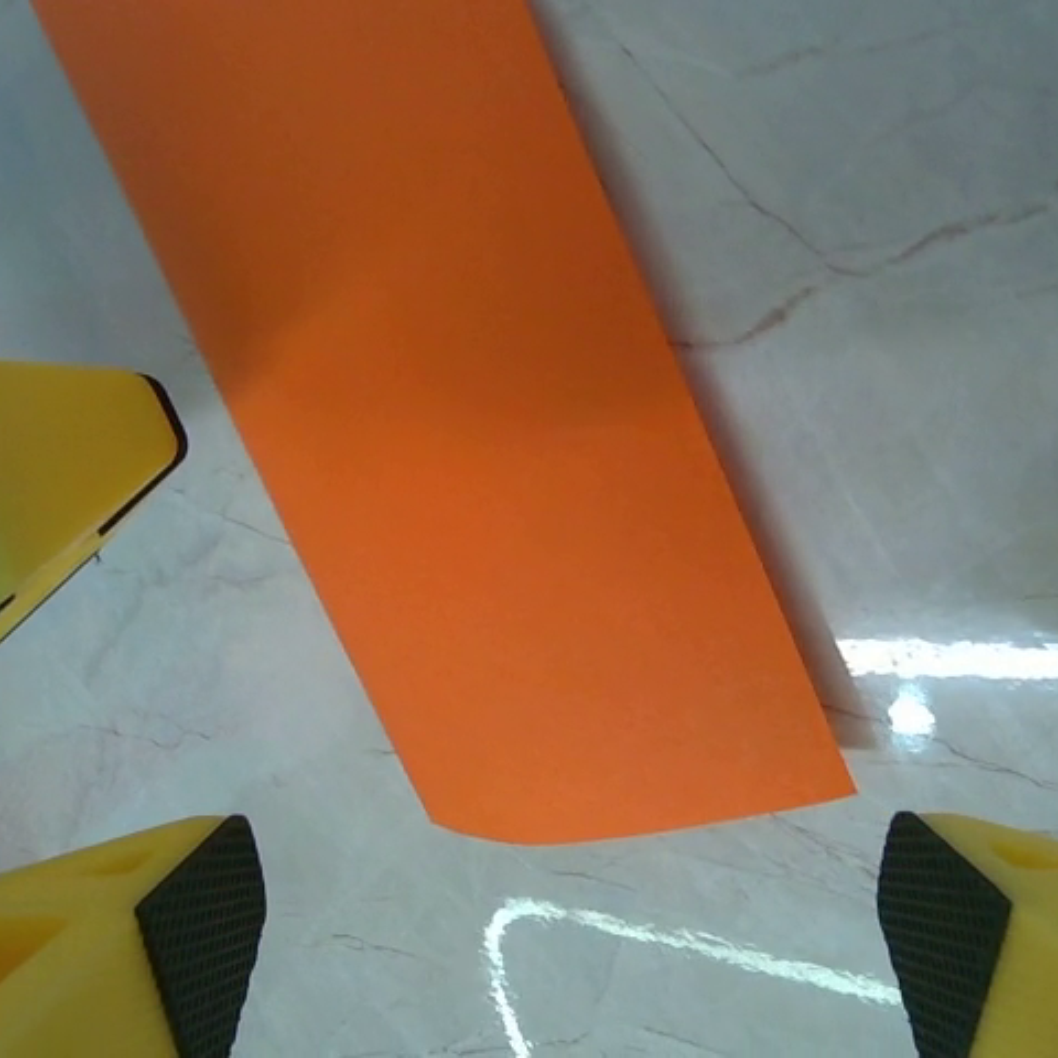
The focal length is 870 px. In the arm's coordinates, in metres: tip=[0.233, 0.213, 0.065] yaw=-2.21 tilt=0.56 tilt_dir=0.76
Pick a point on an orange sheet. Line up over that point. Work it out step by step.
Orange sheet: pixel (358, 177)
Spot straight below the gripper: (752, 642)
Error right in the image ≈ -0.074 m
Error up in the image ≈ 0.070 m
Image right, in the arm's axes = (cos(yaw), sin(yaw)) = (cos(-2.21), sin(-2.21)) = (-0.597, -0.803)
Image up, in the arm's axes = (-sin(yaw), cos(yaw)) = (0.803, -0.597)
Move = error right × image right + error up × image up = -0.074 × (-0.597, -0.803) + 0.070 × (0.803, -0.597) = (0.100, 0.018) m
New position = tip + move = (0.233, 0.213) + (0.100, 0.018) = (0.333, 0.231) m
Length of the move = √(0.100² + 0.018²) = 0.102 m
Already lined up (within 0.02 m)? 0.102 ≥ 0.02, so no
